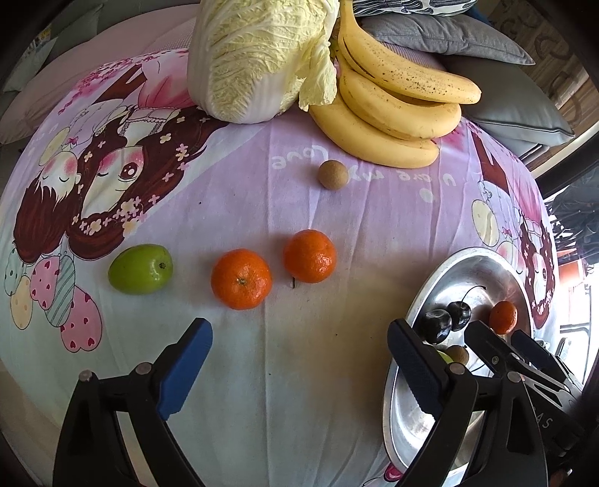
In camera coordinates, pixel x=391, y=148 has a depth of 7.6 in.
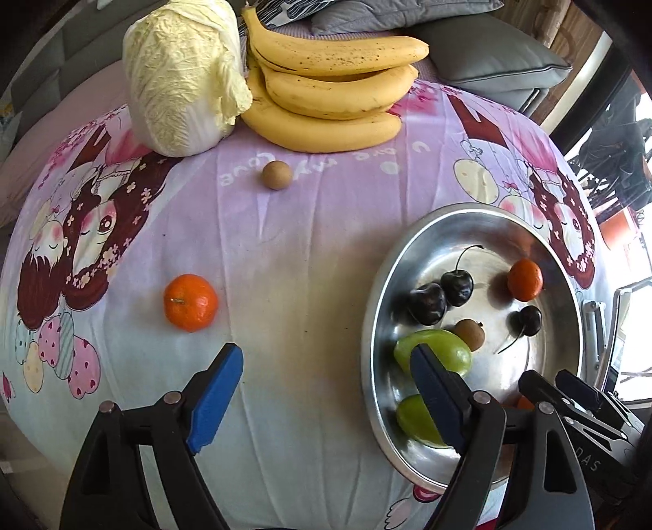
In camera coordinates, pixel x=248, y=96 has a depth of 5.6 in.
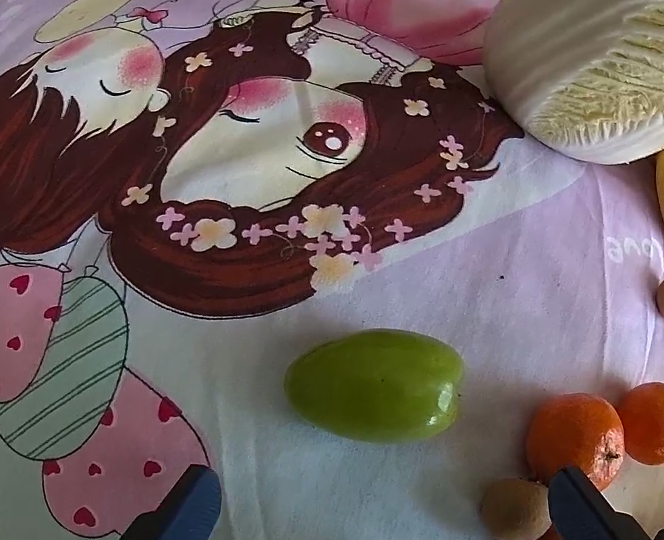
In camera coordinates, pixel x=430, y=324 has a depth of 5.8 in.
